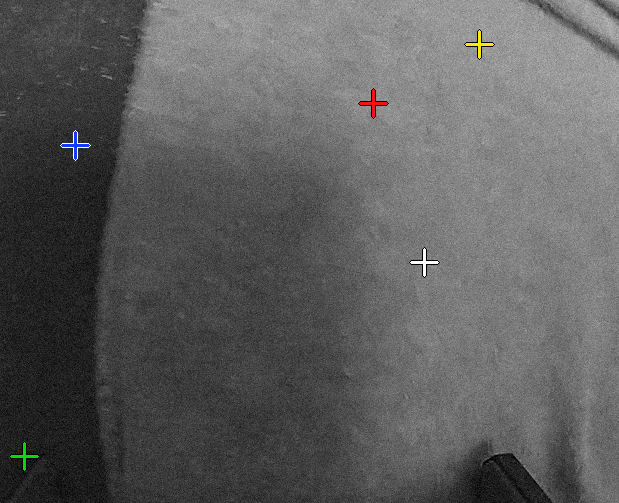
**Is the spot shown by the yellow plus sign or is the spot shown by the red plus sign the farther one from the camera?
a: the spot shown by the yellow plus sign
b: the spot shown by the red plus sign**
a: the spot shown by the yellow plus sign

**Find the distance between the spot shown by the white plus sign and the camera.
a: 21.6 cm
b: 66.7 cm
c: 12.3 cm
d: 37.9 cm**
c: 12.3 cm

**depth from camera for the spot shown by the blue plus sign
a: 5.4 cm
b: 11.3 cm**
b: 11.3 cm

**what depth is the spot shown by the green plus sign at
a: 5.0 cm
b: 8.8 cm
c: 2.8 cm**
b: 8.8 cm

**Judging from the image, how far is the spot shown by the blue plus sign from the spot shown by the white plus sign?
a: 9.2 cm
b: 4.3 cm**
a: 9.2 cm

